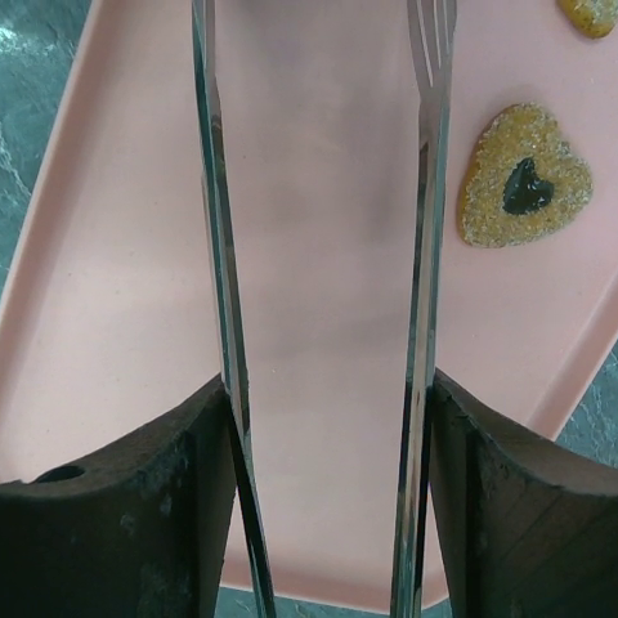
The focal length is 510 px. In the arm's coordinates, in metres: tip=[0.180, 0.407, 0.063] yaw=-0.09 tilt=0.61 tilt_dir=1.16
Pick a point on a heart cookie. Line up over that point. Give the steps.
Heart cookie: pixel (525, 186)
Spot straight below the gripper: (302, 321)
Offset right in the image ≈ 0.081 m
Offset up in the image ≈ 0.048 m
Image right, in the arm's axes = (cos(yaw), sin(yaw)) = (cos(-0.09), sin(-0.09)) = (0.996, -0.090)
Image up, in the arm's axes = (-sin(yaw), cos(yaw)) = (0.090, 0.996)
Move = offset right · image right + offset up · image up = 0.081 · (0.996, -0.090) + 0.048 · (0.090, 0.996) = (0.085, 0.041) m
New position = tip + move = (0.180, 0.407) + (0.085, 0.041) = (0.265, 0.448) m
Length of the move = √(0.085² + 0.041²) = 0.094 m
Lined up already (within 0.02 m)? 0.094 ≥ 0.02, so no
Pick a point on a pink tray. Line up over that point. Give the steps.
Pink tray: pixel (102, 341)
Spot straight below the gripper: (302, 321)
Offset right in the image ≈ -0.072 m
Offset up in the image ≈ -0.002 m
Image right, in the arm's axes = (cos(yaw), sin(yaw)) = (cos(-0.09), sin(-0.09)) = (0.996, -0.090)
Image up, in the arm's axes = (-sin(yaw), cos(yaw)) = (0.090, 0.996)
Move = offset right · image right + offset up · image up = -0.072 · (0.996, -0.090) + (-0.002) · (0.090, 0.996) = (-0.072, 0.004) m
New position = tip + move = (0.180, 0.407) + (-0.072, 0.004) = (0.108, 0.411) m
Length of the move = √((-0.072)² + 0.004²) = 0.072 m
Lined up already (within 0.02 m)? 0.072 ≥ 0.02, so no
